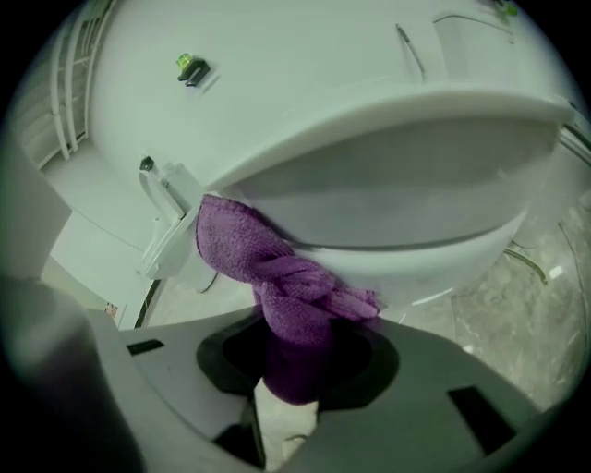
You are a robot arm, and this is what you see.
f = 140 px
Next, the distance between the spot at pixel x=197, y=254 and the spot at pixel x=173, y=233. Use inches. 9.0 in
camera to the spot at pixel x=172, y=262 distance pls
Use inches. 25.5 in
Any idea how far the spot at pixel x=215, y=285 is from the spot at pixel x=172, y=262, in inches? 12.4 in
